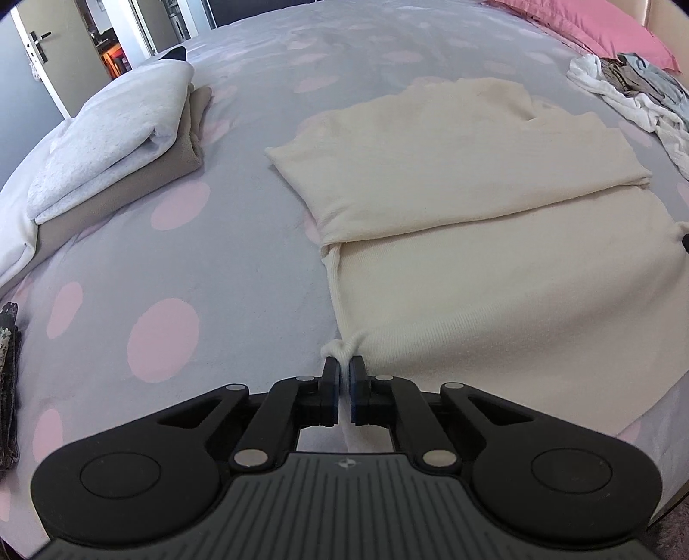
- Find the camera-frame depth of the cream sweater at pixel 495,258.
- Around 0.221 metres
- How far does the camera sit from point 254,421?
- Around 0.075 metres
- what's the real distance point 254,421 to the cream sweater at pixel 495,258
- Around 0.206 metres
